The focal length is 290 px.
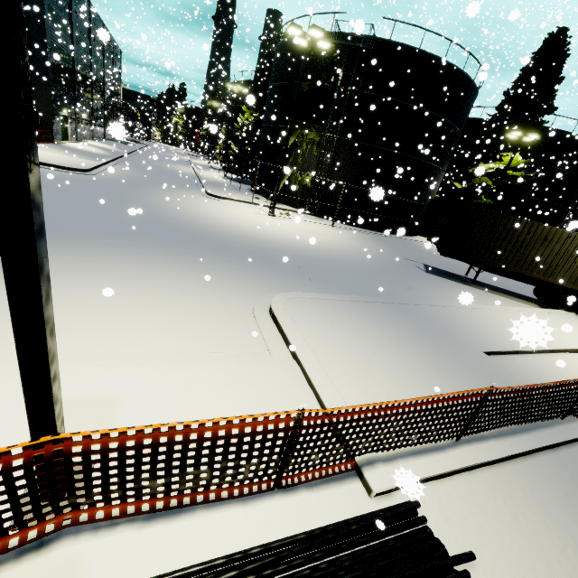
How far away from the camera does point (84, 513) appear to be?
2.65 m

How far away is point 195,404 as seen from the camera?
4.15 m

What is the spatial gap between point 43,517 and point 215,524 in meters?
1.49

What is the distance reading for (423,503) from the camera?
3.60 m

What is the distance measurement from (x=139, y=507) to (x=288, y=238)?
13.3m

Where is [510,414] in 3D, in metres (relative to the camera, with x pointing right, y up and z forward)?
(3.63, -2.06, 4.73)

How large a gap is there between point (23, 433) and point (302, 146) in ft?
78.3

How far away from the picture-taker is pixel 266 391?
4.69 meters

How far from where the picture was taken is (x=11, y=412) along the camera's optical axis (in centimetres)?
342

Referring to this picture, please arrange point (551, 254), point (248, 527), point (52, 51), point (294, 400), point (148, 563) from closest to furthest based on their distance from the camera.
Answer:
point (148, 563)
point (248, 527)
point (294, 400)
point (551, 254)
point (52, 51)

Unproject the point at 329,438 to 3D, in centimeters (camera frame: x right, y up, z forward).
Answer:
(45, -167, 323)

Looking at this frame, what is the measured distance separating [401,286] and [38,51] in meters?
34.3

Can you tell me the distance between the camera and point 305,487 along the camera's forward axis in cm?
343

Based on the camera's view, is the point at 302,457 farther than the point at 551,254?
No

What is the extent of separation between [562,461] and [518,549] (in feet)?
7.99

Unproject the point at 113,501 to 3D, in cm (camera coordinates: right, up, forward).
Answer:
(-174, -210, 286)

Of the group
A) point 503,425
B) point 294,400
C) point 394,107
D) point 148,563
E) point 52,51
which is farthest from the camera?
point 52,51

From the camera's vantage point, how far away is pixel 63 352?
4602 mm

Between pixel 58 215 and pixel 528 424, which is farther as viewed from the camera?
pixel 58 215

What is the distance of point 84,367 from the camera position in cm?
432

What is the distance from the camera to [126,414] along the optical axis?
12.3 ft

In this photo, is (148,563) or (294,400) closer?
(148,563)

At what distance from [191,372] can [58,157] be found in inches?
907
